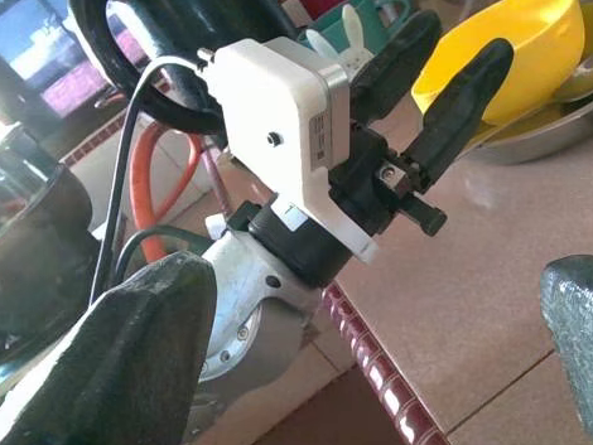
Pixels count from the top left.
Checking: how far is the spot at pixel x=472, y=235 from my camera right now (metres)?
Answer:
0.292 metres
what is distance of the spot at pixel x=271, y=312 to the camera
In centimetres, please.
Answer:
21.6 centimetres
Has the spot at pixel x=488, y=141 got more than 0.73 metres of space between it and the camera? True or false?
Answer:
False
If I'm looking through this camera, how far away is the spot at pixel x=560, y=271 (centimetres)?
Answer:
8.9 centimetres
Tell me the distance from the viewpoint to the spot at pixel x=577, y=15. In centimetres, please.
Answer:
30.1 centimetres
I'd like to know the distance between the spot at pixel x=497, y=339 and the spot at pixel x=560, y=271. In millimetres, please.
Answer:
152 millimetres
